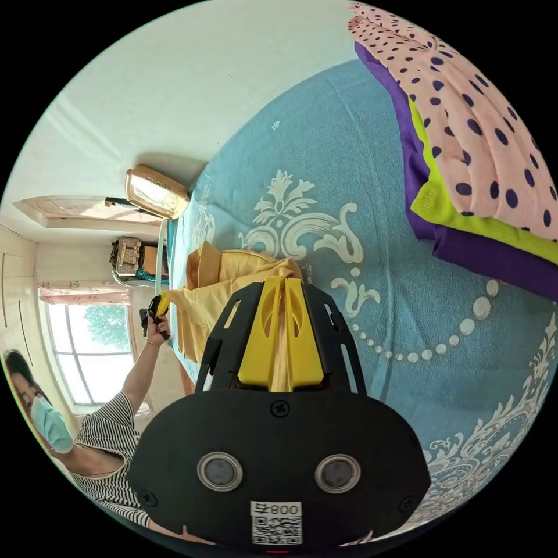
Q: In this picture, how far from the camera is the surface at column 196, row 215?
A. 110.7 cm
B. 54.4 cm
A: B. 54.4 cm
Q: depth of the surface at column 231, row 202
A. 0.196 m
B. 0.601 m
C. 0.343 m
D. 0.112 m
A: C. 0.343 m
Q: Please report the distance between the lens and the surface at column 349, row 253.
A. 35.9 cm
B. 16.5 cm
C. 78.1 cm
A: B. 16.5 cm
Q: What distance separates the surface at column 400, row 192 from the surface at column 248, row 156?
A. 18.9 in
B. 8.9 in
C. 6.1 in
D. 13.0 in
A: D. 13.0 in
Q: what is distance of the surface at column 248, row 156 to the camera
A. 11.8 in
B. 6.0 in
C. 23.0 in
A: A. 11.8 in
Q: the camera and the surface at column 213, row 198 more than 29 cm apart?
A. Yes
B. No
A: A. Yes
